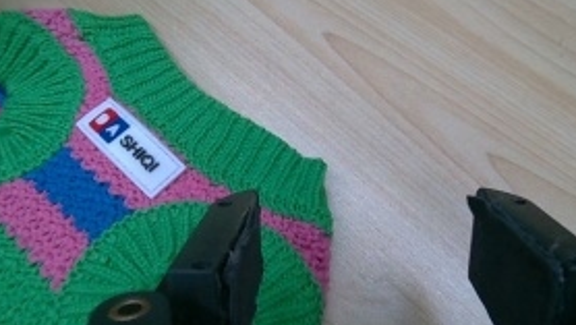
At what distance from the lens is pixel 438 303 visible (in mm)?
122

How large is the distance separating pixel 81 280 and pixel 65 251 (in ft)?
0.04

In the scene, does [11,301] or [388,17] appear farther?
[388,17]

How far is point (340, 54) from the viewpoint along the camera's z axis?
0.17 m

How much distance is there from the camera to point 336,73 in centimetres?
16.4

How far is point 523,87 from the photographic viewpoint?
0.16m

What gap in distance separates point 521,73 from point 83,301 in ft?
0.53

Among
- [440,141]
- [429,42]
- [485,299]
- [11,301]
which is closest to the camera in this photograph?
[485,299]

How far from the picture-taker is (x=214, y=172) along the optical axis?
13.9 centimetres

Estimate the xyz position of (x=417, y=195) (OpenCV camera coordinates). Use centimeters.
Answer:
(4.1, 1.0, 13.9)

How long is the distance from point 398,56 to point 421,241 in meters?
0.07

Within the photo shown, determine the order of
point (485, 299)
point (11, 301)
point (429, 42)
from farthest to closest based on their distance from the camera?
point (429, 42)
point (11, 301)
point (485, 299)

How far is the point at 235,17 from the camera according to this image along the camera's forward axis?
181 mm

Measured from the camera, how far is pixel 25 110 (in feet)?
0.51

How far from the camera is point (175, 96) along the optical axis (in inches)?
6.12

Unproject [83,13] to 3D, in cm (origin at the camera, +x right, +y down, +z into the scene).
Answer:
(-7.3, -5.3, 17.2)

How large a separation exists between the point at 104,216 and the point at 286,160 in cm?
5.6

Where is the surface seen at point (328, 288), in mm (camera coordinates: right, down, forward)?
(12, 36, 125)

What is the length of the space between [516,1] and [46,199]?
7.27 inches

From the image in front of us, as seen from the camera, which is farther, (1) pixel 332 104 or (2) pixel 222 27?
(2) pixel 222 27

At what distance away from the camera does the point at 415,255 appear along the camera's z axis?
0.13 meters

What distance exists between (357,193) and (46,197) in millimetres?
93
